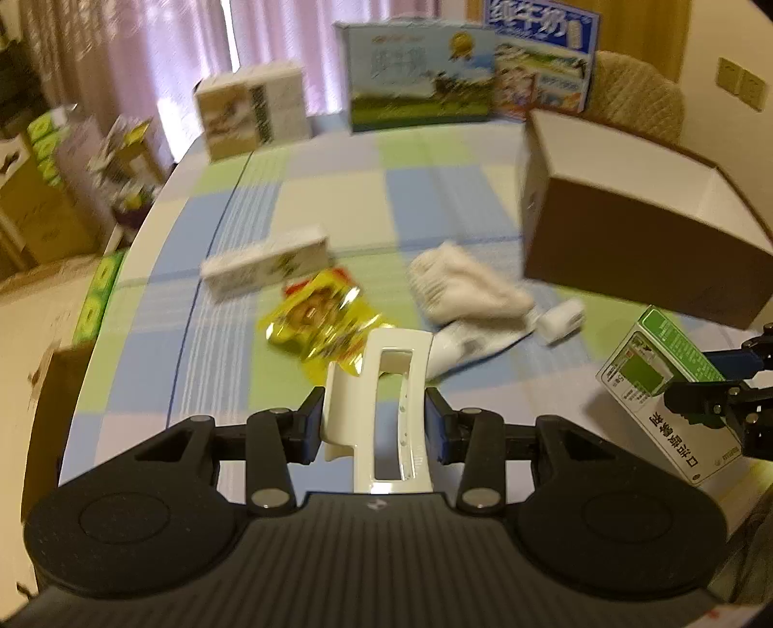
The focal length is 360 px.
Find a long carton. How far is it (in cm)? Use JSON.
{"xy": [266, 266], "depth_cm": 33.3}
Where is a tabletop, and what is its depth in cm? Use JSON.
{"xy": [434, 193], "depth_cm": 45.3}
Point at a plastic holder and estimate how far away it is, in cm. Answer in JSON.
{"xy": [387, 411], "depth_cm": 25.8}
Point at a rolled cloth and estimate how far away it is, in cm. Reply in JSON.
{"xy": [463, 290], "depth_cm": 27.4}
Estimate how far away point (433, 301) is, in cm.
29.4
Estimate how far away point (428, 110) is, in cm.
58.5
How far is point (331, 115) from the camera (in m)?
0.656
